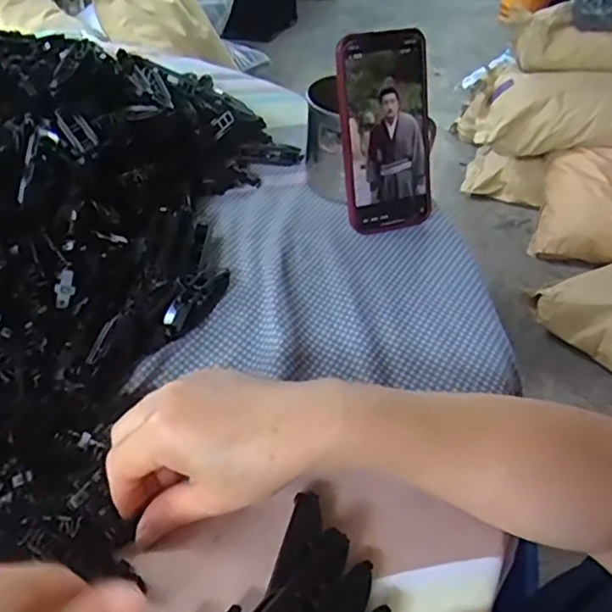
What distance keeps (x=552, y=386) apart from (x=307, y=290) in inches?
48.24

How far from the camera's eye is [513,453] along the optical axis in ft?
1.045

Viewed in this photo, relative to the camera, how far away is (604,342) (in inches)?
58.71

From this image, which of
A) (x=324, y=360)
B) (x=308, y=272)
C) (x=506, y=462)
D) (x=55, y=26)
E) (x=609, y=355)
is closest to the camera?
(x=506, y=462)

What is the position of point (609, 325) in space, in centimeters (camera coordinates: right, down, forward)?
(72.4, 4.8, 148.5)

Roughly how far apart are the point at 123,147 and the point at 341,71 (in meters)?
0.197

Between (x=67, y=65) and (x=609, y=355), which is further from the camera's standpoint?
(x=609, y=355)

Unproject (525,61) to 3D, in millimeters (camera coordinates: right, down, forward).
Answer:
(711, -794, 2017)

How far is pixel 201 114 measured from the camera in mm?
597

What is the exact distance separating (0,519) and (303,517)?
152 millimetres

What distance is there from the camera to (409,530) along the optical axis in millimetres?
337

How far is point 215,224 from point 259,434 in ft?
0.972

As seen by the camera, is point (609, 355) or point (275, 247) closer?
point (275, 247)

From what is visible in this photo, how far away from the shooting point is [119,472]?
309mm

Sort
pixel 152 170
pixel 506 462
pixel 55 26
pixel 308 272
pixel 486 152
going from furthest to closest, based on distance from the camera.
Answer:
pixel 55 26, pixel 486 152, pixel 152 170, pixel 308 272, pixel 506 462

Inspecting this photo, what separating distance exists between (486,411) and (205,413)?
5.78 inches

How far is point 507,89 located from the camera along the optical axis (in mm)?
1917

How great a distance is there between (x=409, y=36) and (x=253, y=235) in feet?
0.672

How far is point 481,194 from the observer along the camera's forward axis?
2.148m

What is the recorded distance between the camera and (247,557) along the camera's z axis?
1.046 feet

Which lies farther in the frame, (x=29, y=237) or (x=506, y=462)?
(x=29, y=237)

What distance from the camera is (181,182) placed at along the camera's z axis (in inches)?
21.99

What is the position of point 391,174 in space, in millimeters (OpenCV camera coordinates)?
(73, -112, 529)
